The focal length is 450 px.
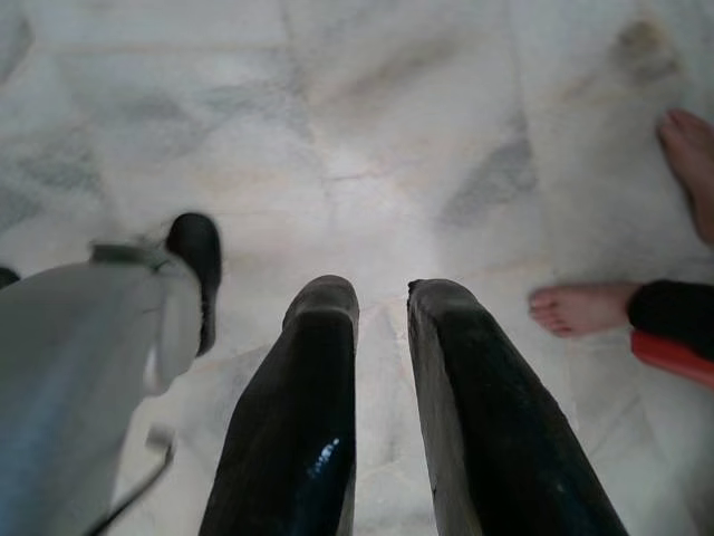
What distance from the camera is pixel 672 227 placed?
2.609 feet

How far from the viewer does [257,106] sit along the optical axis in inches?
23.98

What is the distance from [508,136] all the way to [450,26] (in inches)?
6.99

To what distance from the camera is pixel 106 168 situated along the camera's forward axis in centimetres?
59.3

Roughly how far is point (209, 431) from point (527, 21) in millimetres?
754

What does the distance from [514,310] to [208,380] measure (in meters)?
0.48

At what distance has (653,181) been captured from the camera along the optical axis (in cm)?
76.6

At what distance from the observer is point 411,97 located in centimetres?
63.6

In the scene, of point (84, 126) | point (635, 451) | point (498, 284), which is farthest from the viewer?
point (635, 451)

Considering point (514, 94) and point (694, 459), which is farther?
point (694, 459)

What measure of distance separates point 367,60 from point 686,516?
1.02m

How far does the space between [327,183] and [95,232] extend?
32.0 centimetres

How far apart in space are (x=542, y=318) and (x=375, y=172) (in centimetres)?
34.9

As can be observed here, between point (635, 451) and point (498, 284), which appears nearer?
point (498, 284)

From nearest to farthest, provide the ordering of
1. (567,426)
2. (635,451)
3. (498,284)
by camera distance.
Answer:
1. (567,426)
2. (498,284)
3. (635,451)

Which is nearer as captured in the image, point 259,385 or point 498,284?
point 259,385

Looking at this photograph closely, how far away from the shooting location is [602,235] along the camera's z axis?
2.422 feet

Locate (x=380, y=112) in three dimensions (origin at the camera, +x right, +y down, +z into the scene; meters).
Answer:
(0.037, -0.214, 0.633)

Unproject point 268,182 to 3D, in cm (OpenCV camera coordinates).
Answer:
(-12.0, -11.3, 62.5)

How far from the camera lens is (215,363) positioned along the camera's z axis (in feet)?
2.12

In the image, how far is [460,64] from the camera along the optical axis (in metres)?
0.64

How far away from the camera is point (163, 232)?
61.4cm

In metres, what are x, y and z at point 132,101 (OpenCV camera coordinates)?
(-0.291, -0.213, 0.586)
